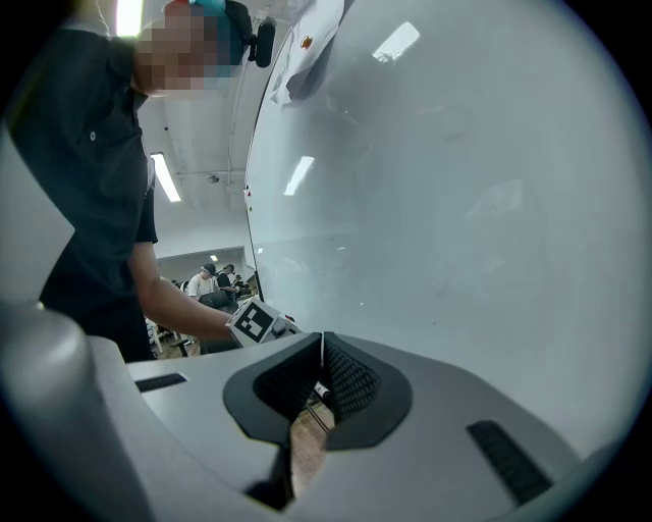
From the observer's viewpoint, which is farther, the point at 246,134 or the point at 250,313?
the point at 246,134

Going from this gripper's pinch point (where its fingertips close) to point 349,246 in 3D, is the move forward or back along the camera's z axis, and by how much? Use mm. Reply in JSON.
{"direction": "forward", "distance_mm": 64}

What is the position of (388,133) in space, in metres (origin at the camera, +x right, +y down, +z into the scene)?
(0.051, -0.103, 0.100)

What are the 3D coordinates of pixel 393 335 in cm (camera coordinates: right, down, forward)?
(6.7, 7.5, 13.6)

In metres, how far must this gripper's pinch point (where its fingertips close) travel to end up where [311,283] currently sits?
0.173

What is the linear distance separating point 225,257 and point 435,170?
4418 mm

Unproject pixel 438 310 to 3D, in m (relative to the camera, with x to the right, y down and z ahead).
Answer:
(0.082, 0.037, 0.096)

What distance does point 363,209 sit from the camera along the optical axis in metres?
0.143

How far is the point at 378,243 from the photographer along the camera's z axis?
0.136 metres

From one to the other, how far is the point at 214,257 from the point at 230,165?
2423mm

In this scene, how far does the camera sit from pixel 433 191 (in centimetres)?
8.6

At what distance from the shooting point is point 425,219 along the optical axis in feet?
0.313

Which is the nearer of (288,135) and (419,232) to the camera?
(419,232)

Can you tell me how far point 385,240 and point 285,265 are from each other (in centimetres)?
30.9

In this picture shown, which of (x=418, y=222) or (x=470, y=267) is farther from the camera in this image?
(x=418, y=222)

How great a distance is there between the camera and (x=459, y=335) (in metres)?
0.082

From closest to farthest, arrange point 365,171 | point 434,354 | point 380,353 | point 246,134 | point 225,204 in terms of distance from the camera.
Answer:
point 380,353 → point 434,354 → point 365,171 → point 246,134 → point 225,204

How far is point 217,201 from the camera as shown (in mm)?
2969

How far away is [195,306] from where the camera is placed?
0.883 ft

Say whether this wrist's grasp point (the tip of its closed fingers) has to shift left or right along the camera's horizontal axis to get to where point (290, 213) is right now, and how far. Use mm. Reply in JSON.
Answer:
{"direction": "left", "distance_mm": 64}

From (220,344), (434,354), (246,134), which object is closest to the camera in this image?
(434,354)

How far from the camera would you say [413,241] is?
4.19 inches

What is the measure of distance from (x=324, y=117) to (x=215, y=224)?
4.140 metres

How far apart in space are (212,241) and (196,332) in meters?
3.848

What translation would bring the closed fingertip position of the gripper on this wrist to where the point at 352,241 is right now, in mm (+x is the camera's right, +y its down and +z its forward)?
(36, -73, 58)

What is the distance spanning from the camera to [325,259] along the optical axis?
8.66 inches

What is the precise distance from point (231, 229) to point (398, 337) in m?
4.159
